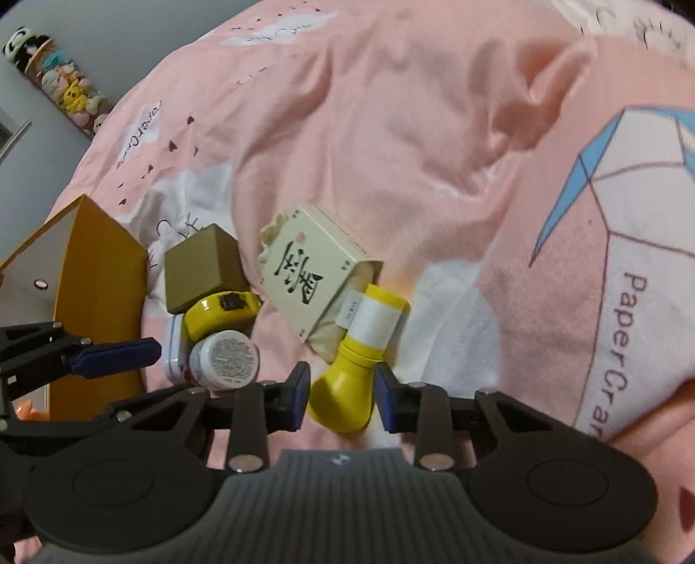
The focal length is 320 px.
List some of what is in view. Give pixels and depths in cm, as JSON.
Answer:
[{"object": "orange box", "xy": [100, 277], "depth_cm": 23.8}, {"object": "yellow bottle", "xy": [347, 399], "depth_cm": 16.7}, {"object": "brown cardboard box", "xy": [202, 267], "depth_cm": 23.4}, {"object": "pink bedspread", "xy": [391, 130], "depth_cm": 19.4}, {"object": "yellow round case", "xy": [221, 310], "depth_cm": 21.4}]

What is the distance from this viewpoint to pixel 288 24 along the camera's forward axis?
504 mm

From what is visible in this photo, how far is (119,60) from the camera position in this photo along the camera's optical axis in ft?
4.085

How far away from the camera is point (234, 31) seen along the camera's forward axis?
0.546 meters

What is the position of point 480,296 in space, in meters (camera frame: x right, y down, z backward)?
(0.049, 0.002, -0.110)

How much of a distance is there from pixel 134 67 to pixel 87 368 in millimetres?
2200

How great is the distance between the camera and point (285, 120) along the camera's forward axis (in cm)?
24.8

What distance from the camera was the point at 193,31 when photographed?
129.1 centimetres

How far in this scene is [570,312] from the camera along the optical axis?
7.2cm

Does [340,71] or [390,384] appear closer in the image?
[390,384]

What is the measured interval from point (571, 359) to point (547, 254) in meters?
0.034

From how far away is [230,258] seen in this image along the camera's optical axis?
0.246 metres

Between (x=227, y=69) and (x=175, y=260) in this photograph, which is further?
(x=227, y=69)

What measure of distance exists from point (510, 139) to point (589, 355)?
0.129 m

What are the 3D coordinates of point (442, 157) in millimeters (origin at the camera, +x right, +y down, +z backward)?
(56, -76, -165)

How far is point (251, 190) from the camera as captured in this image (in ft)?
0.814

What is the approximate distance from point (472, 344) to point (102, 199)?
24.96 inches

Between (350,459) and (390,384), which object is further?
(390,384)
